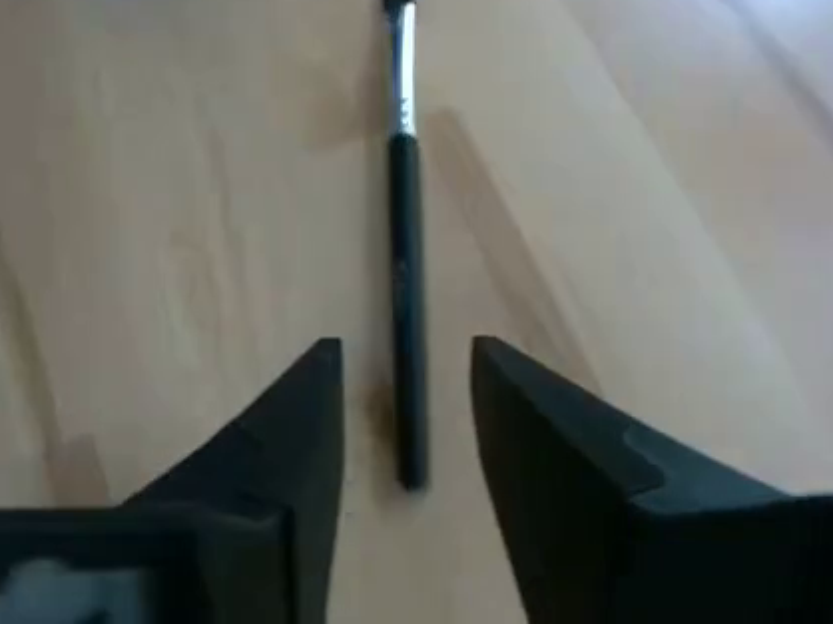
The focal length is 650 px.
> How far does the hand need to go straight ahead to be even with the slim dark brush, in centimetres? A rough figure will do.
~6 cm.
